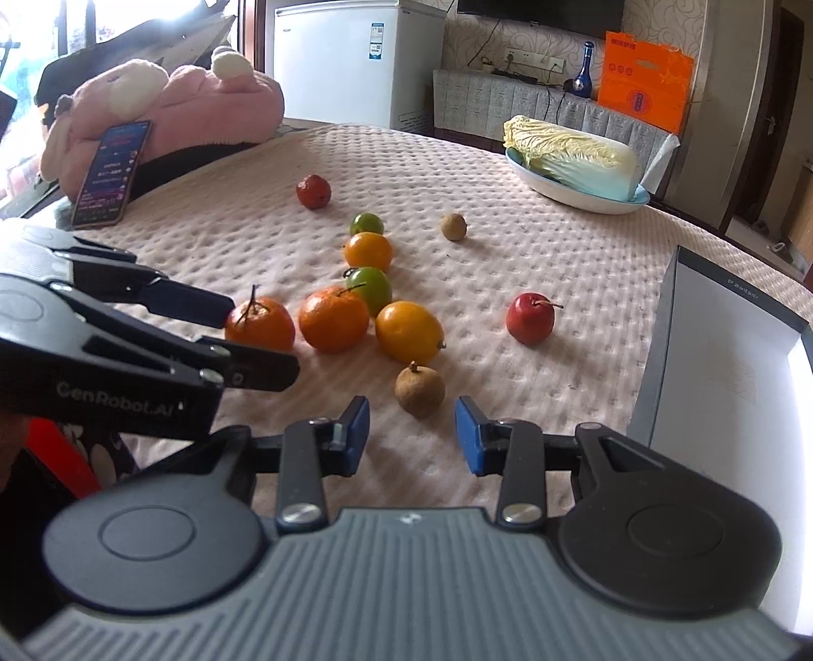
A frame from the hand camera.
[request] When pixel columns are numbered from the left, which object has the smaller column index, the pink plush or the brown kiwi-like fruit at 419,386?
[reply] the pink plush
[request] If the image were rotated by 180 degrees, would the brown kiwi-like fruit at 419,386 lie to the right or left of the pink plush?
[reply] left
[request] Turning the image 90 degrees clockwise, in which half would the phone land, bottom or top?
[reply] top
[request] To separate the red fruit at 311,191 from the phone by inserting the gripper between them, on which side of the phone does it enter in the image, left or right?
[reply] right
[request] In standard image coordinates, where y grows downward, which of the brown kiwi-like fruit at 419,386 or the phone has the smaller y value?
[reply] the phone
